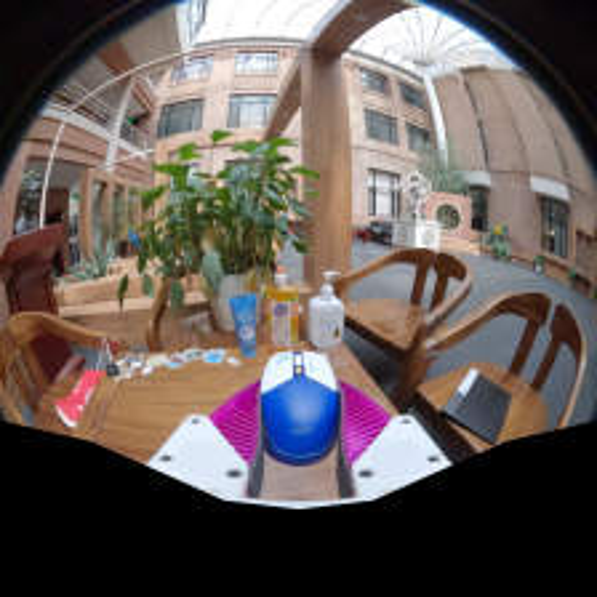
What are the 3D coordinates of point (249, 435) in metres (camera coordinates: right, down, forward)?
(-0.023, 0.063, 0.092)

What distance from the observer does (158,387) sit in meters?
0.426

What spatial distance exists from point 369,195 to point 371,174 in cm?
79.6

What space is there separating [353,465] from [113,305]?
2078 mm

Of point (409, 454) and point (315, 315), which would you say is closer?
point (409, 454)

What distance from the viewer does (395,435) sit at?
8.6 centimetres

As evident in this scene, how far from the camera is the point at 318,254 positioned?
1.638m

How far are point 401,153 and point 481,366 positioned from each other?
345.04 inches

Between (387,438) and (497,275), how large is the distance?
225.32 inches

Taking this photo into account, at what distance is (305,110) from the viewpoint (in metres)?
1.422

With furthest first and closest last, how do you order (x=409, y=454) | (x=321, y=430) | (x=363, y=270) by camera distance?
(x=363, y=270), (x=321, y=430), (x=409, y=454)

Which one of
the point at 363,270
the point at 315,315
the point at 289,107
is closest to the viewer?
the point at 315,315

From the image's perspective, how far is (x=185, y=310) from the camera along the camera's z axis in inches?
54.61

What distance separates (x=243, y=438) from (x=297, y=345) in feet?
1.669

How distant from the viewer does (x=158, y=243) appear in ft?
2.944

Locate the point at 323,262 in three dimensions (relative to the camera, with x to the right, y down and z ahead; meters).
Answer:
(0.180, -0.254, 1.662)

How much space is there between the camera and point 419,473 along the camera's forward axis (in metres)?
0.058

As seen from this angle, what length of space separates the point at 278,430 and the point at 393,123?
9.616m

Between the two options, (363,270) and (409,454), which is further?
(363,270)

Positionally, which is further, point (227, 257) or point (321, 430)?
point (227, 257)

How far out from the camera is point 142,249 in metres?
0.885

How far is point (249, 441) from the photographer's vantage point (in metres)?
0.088

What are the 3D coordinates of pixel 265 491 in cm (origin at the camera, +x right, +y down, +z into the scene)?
(-4.7, 27.1, 23.5)
